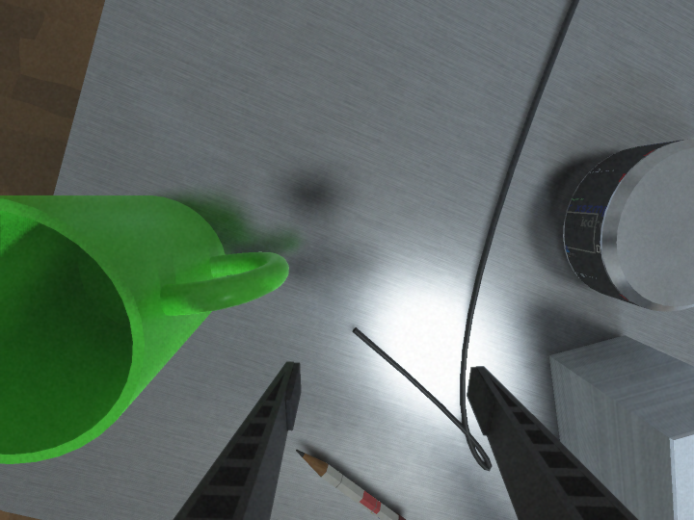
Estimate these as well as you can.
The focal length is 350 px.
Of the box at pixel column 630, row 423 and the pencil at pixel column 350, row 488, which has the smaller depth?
The box.
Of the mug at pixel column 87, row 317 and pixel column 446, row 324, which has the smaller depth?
The mug at pixel column 87, row 317.
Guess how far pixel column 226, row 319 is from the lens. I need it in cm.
19.1 cm.
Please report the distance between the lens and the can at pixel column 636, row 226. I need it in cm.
16.6 cm.
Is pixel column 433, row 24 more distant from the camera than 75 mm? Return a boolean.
True
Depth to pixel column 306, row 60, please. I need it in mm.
172 mm.
